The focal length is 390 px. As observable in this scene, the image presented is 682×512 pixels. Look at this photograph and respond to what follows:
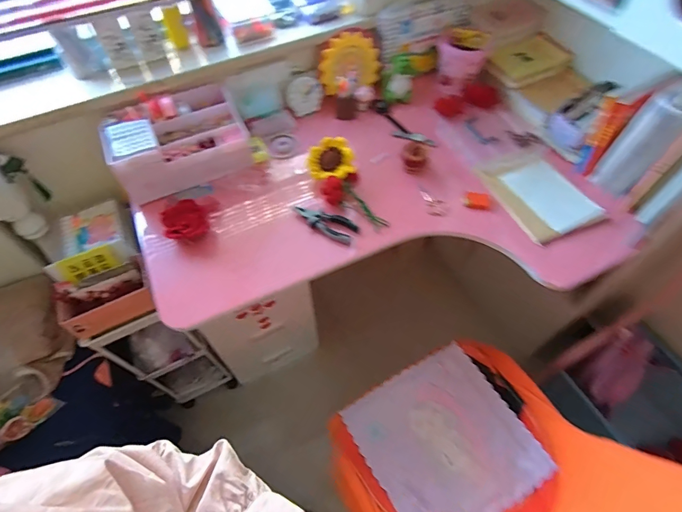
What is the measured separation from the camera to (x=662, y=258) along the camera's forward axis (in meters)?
1.065

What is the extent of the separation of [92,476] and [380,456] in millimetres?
746

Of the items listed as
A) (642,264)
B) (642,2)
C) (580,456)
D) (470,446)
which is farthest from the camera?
(642,264)

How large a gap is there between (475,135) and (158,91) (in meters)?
0.786

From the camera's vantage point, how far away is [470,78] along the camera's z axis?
1.062 m

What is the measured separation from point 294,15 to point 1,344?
1055 mm

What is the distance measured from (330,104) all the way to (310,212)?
397 mm

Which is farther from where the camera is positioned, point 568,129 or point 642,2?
point 568,129

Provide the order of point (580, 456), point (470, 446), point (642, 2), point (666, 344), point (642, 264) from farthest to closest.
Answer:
point (642, 264), point (666, 344), point (470, 446), point (580, 456), point (642, 2)

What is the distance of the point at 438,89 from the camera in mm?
1131

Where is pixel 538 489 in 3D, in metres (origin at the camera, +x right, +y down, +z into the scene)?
(0.407, 0.481, 0.805)

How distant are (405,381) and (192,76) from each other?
892 millimetres

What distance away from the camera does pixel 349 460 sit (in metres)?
0.860

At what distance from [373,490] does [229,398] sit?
2.560 feet

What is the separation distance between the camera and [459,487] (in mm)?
835

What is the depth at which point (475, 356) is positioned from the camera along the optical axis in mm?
980

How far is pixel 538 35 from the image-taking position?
1.111 metres

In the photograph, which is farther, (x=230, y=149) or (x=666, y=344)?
(x=666, y=344)

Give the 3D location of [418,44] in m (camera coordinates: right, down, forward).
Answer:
(0.213, -0.585, 1.079)

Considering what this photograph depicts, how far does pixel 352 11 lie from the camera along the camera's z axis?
101.0cm

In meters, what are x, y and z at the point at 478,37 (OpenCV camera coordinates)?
(0.365, -0.578, 1.033)

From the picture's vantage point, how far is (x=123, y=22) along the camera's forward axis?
89.0 cm

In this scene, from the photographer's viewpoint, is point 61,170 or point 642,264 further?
point 642,264
